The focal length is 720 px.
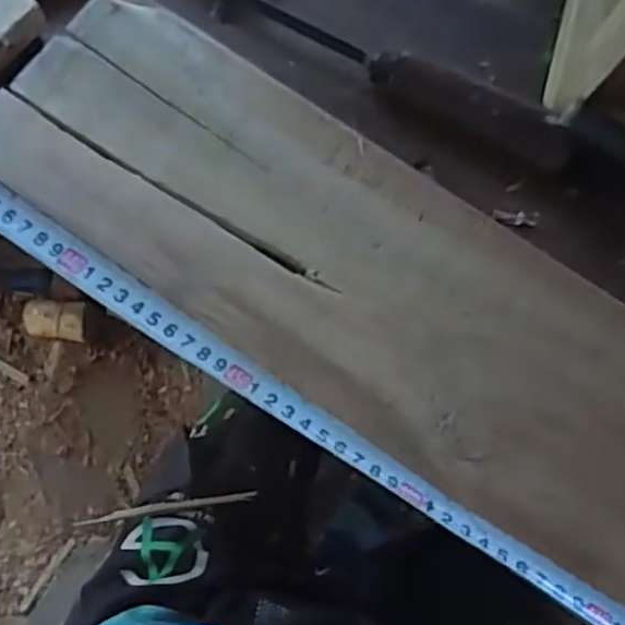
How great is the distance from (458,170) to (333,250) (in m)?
0.10

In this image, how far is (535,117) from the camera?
42.1cm

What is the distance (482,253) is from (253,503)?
0.27 m

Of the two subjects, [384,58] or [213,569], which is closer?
[384,58]

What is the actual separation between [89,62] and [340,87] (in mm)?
141

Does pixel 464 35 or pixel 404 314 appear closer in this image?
pixel 404 314

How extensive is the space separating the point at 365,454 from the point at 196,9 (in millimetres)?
279

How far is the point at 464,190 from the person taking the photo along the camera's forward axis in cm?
43.5

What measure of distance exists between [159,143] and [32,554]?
85.5 centimetres

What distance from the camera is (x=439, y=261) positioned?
0.39 meters

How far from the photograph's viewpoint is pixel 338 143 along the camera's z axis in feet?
1.31

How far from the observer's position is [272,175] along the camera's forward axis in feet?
1.28

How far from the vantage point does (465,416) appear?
1.200ft

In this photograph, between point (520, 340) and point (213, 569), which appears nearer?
point (520, 340)

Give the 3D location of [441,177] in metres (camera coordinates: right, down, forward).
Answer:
(0.073, -0.074, 0.437)

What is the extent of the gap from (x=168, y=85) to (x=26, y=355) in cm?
82.4

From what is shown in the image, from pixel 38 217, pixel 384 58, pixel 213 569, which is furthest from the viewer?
pixel 213 569

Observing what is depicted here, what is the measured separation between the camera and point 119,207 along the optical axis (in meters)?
0.37

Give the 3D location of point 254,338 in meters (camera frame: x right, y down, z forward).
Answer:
(-0.029, 0.015, 0.355)

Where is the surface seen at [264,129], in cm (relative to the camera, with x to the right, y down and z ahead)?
(-2.7, -9.4, 39.7)

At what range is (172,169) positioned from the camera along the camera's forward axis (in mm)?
382

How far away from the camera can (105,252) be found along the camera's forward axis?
35.6cm

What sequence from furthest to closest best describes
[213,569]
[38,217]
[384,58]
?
[213,569], [384,58], [38,217]
